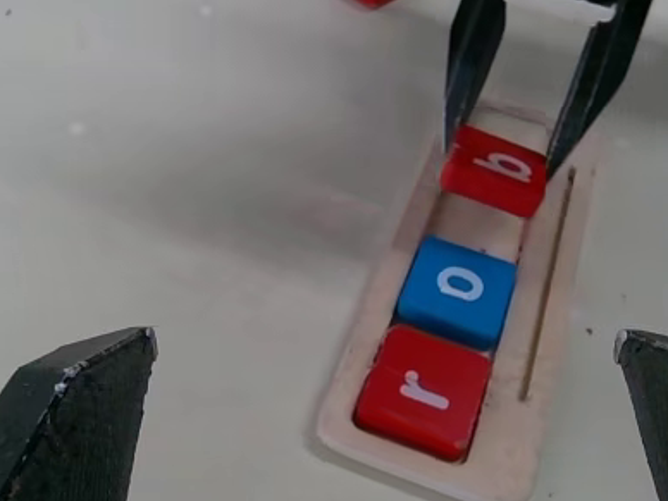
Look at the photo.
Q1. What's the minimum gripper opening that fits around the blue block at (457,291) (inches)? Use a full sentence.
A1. A grasp on the blue block at (457,291) requires a jaw opening of about 1.2 in.

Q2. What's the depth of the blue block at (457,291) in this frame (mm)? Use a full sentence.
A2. Along the camera's viewing axis, the blue block at (457,291) is 192 mm out.

